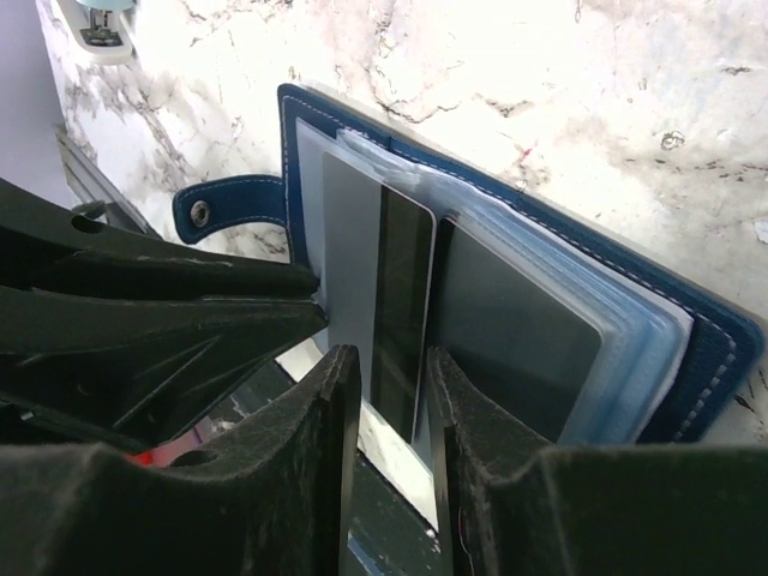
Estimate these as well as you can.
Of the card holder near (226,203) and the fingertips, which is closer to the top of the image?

The card holder near (226,203).

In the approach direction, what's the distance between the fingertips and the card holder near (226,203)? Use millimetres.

70 millimetres.

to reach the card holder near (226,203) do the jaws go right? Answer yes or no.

No.

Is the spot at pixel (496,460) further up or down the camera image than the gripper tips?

Down.

